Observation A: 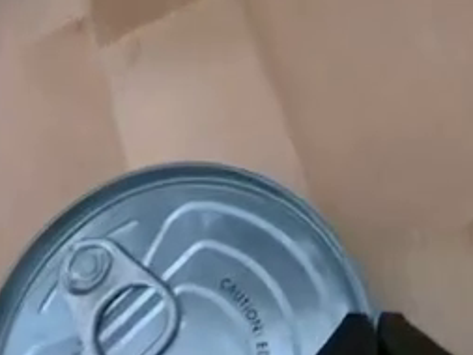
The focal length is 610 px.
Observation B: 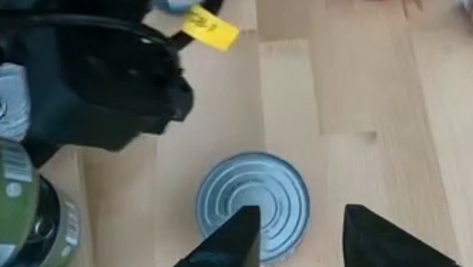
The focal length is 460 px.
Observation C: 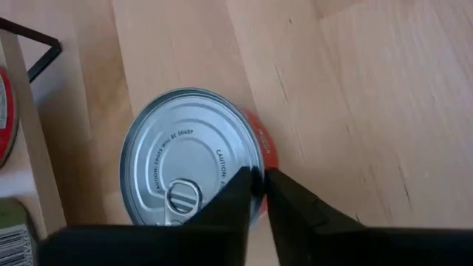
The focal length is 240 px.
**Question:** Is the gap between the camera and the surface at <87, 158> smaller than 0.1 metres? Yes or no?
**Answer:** No

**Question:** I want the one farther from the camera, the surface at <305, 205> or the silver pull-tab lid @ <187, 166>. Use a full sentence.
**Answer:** Of the surface at <305, 205> and the silver pull-tab lid @ <187, 166>, the one farther from the camera is the silver pull-tab lid @ <187, 166>.

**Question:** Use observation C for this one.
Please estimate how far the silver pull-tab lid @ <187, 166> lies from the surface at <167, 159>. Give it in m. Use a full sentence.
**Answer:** The vector from the silver pull-tab lid @ <187, 166> to the surface at <167, 159> has a length of 0.012 metres.

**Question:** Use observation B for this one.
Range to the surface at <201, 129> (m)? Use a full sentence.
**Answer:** The surface at <201, 129> is at a depth of 0.402 metres.

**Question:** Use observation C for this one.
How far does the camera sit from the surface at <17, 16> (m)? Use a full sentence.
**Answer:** From the lens, the surface at <17, 16> is about 0.239 metres away.

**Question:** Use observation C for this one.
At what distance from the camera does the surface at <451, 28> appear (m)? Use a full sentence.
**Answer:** Judging by eye, the surface at <451, 28> is 0.102 metres from the camera.

